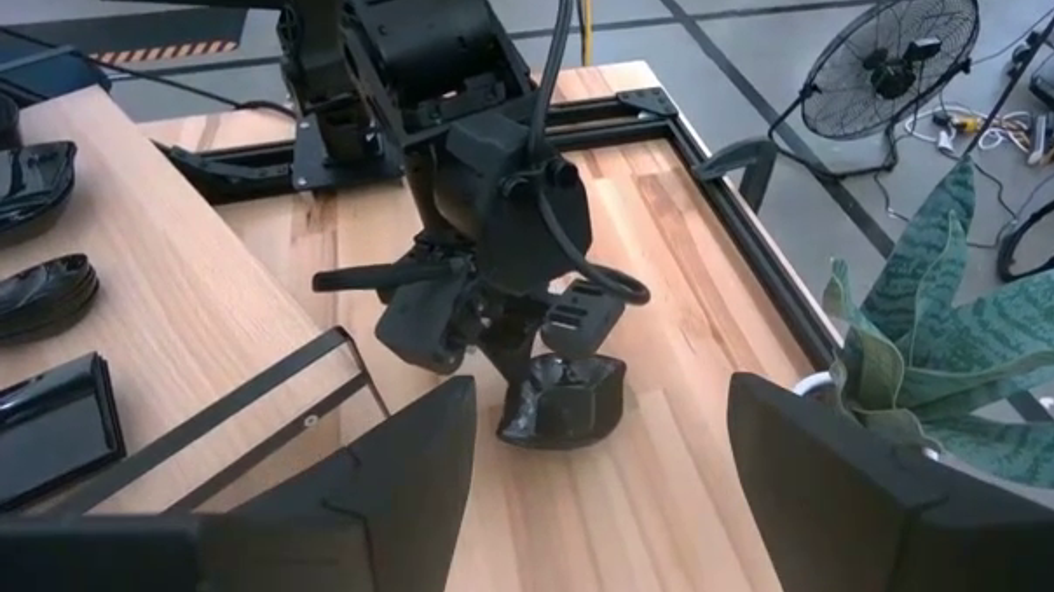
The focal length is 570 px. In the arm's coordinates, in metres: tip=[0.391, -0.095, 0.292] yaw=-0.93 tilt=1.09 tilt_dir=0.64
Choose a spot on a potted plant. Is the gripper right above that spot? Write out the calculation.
Potted plant: at (936, 357)
Spot straight below the gripper: below the image
Error right in the image ≈ 0.194 m
Error up in the image ≈ 0.122 m
Image right, in the arm's axes = (cos(yaw), sin(yaw)) = (cos(-0.93), sin(-0.93)) = (0.598, -0.802)
Image up, in the arm's axes = (-sin(yaw), cos(yaw)) = (0.802, 0.598)
Move = error right × image right + error up × image up = 0.194 × (0.598, -0.802) + 0.122 × (0.802, 0.598) = (0.214, -0.083) m
New position = tip + move = (0.391, -0.095) + (0.214, -0.083) = (0.605, -0.178) m
Length of the move = √(0.214² + (-0.083)²) = 0.230 m
Lined up (within 0.02 m)? 0.230 ≥ 0.02, so no
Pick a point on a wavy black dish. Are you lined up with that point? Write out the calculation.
Wavy black dish: at (47, 294)
Spot straight below the gripper: below the image
Error right in the image ≈ -0.279 m
Error up in the image ≈ 0.139 m
Image right, in the arm's axes = (cos(yaw), sin(yaw)) = (cos(-0.93), sin(-0.93)) = (0.598, -0.802)
Image up, in the arm's axes = (-sin(yaw), cos(yaw)) = (0.802, 0.598)
Move = error right × image right + error up × image up = -0.279 × (0.598, -0.802) + 0.139 × (0.802, 0.598) = (-0.055, 0.307) m
New position = tip + move = (0.391, -0.095) + (-0.055, 0.307) = (0.336, 0.212) m
Length of the move = √((-0.055)² + 0.307²) = 0.312 m
Lined up (within 0.02 m)? 0.312 ≥ 0.02, so no
